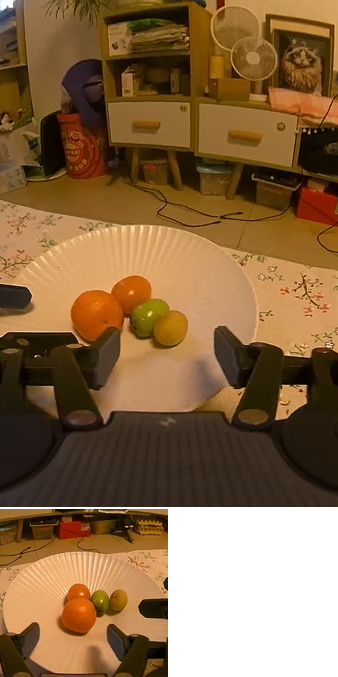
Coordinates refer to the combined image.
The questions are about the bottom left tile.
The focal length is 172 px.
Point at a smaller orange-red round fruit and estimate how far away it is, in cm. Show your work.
Position in the image: (78, 592)
Edges: (67, 593), (89, 591)
Apparent size = sqrt((89 - 67)**2 + (593 - 591)**2) = 22 px
Physical size ~ 2.9 cm
Distance from the camera = focal length * physical size / apparent size = 172 * 2.9 / 22 = 22.7 cm
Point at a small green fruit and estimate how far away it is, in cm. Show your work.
Position in the image: (99, 601)
Edges: (96, 590), (105, 612)
Apparent size = sqrt((105 - 96)**2 + (612 - 590)**2) = 24 px
Physical size ~ 3.2 cm
Distance from the camera = focal length * physical size / apparent size = 172 * 3.2 / 24 = 22.9 cm
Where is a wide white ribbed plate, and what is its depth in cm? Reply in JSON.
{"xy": [37, 577], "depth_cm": 24.5}
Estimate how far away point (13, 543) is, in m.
1.078
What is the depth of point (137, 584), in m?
0.247
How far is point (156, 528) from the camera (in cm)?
129.9
